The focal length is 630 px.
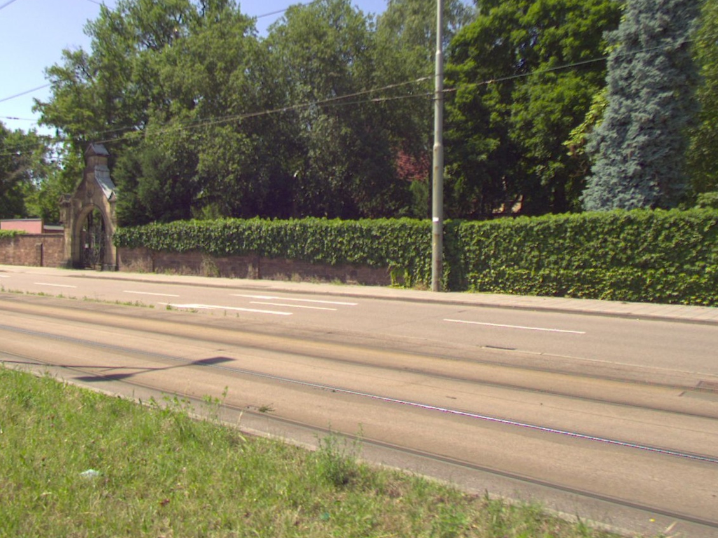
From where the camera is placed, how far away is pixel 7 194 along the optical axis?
71.5 m

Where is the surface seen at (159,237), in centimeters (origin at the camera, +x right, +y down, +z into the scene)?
(-938, -143, 2897)

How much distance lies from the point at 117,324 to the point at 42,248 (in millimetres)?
27005

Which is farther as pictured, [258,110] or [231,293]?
[258,110]

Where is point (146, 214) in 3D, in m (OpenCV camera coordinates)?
(-10.69, -2.63, 30.77)

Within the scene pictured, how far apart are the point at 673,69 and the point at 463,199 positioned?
102 feet

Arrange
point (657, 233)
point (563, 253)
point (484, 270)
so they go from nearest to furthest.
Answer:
point (657, 233), point (563, 253), point (484, 270)

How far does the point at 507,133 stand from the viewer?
38.0 metres

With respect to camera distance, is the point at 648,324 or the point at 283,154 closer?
the point at 648,324

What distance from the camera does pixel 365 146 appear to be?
29857 millimetres

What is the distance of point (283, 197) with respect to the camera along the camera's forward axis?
50462mm

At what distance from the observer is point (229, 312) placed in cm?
1498

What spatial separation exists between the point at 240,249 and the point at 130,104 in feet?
47.3

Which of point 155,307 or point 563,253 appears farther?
point 563,253

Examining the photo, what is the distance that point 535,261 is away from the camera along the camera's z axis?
65.3 ft

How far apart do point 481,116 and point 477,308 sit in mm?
24684

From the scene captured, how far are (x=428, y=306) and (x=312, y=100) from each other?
21.2m

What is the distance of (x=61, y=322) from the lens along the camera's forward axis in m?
11.6

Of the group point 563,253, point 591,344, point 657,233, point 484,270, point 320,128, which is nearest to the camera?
point 591,344

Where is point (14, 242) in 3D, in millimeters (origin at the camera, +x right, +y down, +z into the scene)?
(-21379, -1516, 36947)

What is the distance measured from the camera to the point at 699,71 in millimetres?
19736

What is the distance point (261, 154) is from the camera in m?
28.7

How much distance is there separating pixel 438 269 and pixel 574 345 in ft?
32.9
